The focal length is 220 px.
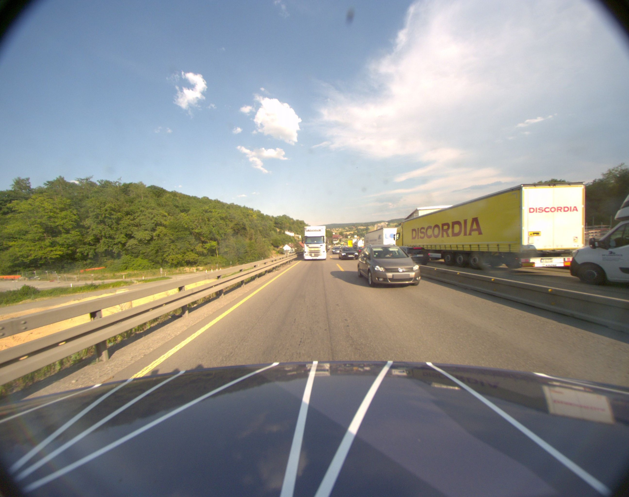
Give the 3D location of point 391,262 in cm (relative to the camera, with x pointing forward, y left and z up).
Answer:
(851, -293, -46)

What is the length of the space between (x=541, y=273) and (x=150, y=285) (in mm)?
67661

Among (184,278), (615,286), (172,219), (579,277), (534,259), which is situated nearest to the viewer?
(615,286)

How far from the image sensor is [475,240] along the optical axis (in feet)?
40.4

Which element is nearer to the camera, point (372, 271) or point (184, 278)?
point (372, 271)

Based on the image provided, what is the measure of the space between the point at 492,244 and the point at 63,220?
10113cm

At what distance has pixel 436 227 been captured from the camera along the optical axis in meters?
16.4

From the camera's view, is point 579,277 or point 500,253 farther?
point 500,253

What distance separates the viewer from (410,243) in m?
21.2

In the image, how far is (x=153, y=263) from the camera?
256 ft

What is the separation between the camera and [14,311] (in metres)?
34.2

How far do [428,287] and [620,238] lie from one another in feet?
18.0

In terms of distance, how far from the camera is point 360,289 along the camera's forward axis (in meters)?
8.39

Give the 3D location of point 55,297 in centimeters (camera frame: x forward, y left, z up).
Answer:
(4740, 5591, -991)

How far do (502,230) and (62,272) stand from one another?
109 m

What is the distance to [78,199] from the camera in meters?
78.5

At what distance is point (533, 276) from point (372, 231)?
27.3 meters

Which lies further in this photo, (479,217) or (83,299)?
(83,299)

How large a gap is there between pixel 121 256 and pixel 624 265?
100883 millimetres

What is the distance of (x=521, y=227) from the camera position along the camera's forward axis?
9360 millimetres

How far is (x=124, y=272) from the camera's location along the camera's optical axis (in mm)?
73084

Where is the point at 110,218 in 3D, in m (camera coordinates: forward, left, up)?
(75.50, 70.09, 11.02)

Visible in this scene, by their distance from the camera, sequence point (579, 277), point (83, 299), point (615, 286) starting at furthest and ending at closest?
point (83, 299)
point (579, 277)
point (615, 286)
